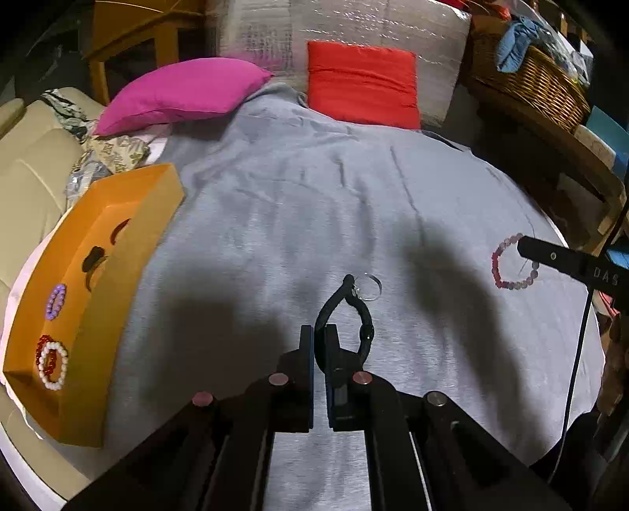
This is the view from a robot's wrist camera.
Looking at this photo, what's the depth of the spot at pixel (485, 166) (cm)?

49.7 centimetres.

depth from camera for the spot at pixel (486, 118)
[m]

0.725 metres.

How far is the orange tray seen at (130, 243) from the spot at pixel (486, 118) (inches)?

50.9 inches.

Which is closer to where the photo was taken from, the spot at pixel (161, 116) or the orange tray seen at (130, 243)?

The orange tray seen at (130, 243).

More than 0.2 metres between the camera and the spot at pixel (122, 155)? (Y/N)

Y.

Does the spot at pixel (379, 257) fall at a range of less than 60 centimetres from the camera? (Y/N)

Y.

